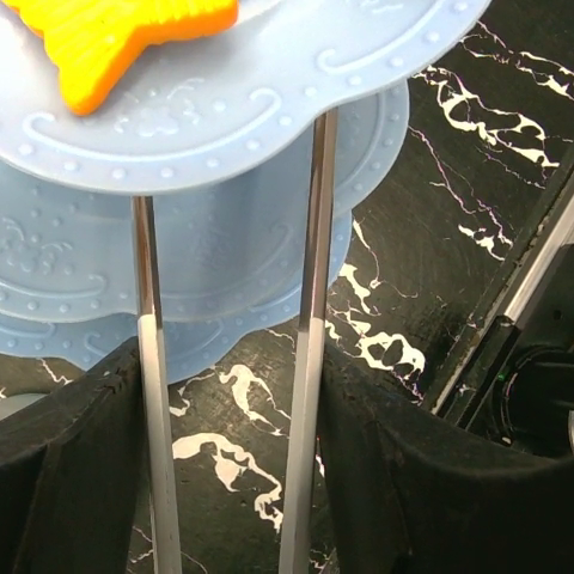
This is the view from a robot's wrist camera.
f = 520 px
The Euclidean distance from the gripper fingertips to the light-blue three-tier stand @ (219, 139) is 0.078 meters.
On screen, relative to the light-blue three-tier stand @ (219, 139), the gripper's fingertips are lower.
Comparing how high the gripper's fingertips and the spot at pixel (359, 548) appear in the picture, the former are higher.
